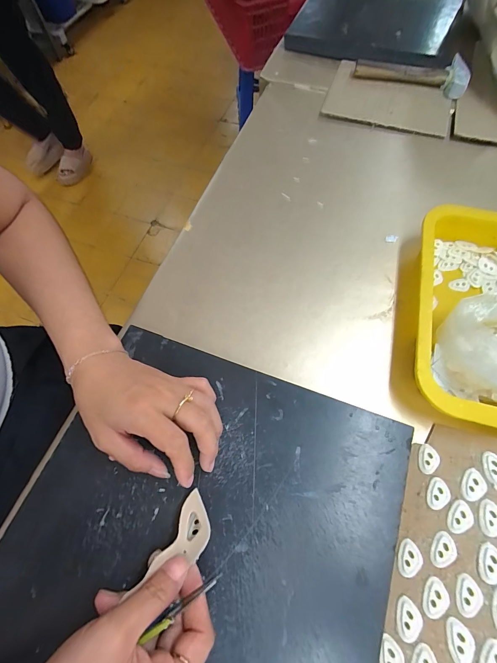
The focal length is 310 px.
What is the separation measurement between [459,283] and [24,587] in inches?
20.33

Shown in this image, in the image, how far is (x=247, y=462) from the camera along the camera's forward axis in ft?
0.90

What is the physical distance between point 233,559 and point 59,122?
1.77 meters

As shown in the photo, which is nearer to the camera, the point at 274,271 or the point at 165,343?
the point at 165,343

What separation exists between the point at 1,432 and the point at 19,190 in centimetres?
24.0

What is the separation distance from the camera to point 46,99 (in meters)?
1.28

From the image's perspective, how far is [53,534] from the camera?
257mm

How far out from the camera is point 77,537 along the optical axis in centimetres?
25.5

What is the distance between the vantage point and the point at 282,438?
0.28 m

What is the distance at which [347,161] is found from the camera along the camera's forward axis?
0.46m

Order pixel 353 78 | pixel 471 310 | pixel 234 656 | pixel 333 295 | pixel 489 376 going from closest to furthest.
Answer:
pixel 234 656 < pixel 489 376 < pixel 471 310 < pixel 333 295 < pixel 353 78

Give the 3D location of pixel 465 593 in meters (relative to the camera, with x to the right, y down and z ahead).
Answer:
(0.165, 0.199, 0.233)

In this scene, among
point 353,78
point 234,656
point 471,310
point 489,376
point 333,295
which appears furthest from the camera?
point 353,78

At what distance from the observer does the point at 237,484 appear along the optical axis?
268 millimetres

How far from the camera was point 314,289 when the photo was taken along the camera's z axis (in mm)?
386

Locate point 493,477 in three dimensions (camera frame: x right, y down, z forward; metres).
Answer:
(0.211, 0.125, 0.264)

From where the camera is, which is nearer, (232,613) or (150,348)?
(232,613)

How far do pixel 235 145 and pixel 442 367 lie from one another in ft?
1.41

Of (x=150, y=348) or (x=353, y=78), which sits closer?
(x=150, y=348)

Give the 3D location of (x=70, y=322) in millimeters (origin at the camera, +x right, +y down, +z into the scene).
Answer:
(-161, -8, 276)

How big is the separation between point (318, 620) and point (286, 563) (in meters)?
0.04

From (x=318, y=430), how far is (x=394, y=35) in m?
0.74

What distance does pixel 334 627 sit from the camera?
22.7 centimetres
